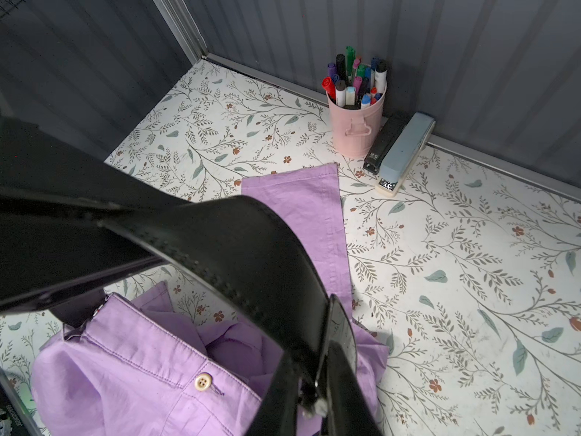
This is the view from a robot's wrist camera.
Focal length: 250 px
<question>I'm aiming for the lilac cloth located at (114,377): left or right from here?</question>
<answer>Relative to the gripper, the lilac cloth located at (114,377) is on the left.</answer>
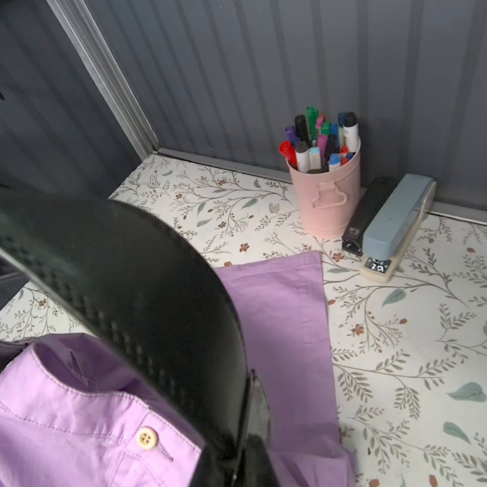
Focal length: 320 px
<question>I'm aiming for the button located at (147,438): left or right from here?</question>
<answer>Relative to the gripper, the button located at (147,438) is on the left.</answer>
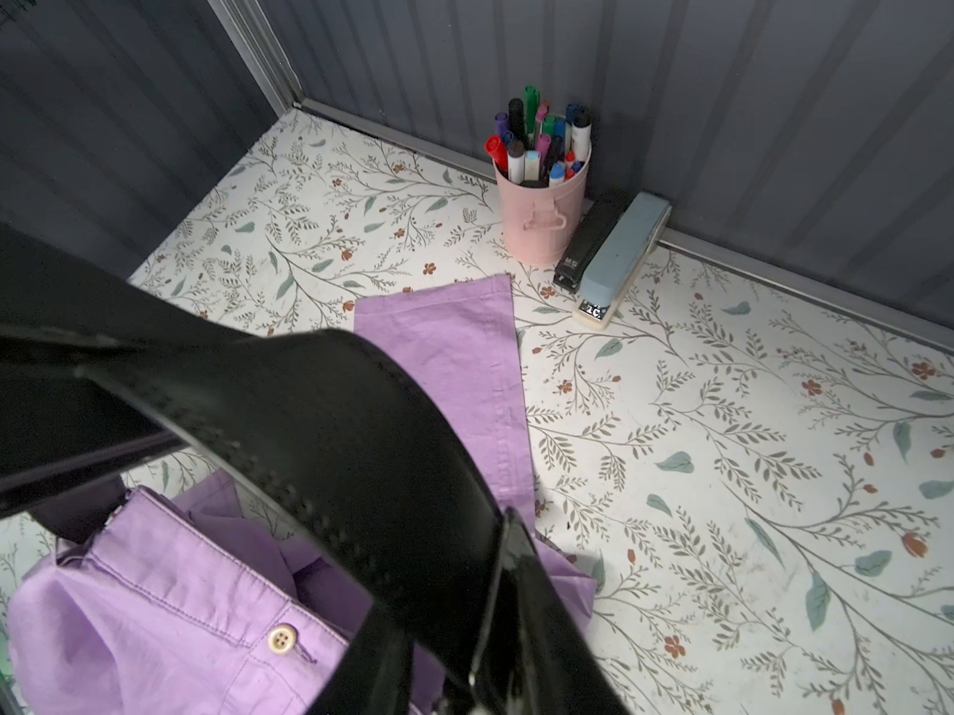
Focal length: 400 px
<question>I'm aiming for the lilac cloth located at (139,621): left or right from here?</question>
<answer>Relative to the gripper, the lilac cloth located at (139,621) is on the left.</answer>
